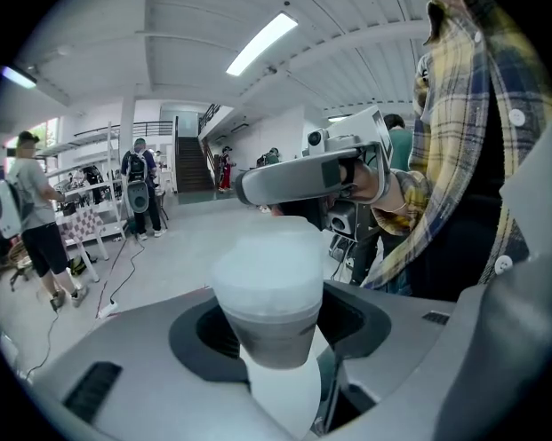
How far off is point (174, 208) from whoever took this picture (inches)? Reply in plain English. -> Point (174, 208) sits 102.9 in from the camera.
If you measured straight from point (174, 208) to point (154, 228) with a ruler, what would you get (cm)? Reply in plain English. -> The segment joining point (174, 208) and point (154, 228) has a length of 88.7 cm.
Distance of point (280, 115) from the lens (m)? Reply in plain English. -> The camera is separated from point (280, 115) by 3.168 m.
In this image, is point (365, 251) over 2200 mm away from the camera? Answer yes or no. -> No.
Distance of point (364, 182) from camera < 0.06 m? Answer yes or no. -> No.
